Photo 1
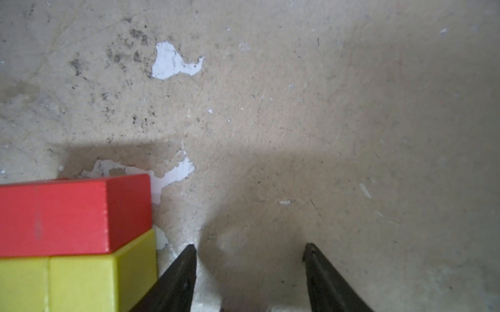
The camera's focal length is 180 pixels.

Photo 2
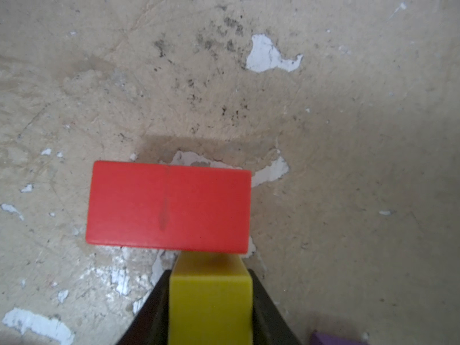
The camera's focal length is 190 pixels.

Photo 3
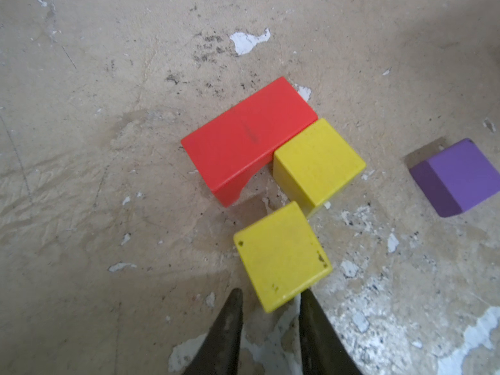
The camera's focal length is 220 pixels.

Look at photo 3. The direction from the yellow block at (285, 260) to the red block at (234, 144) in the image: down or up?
up

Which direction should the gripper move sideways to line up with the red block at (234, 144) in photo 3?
left

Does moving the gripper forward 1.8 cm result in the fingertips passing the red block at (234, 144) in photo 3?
nope

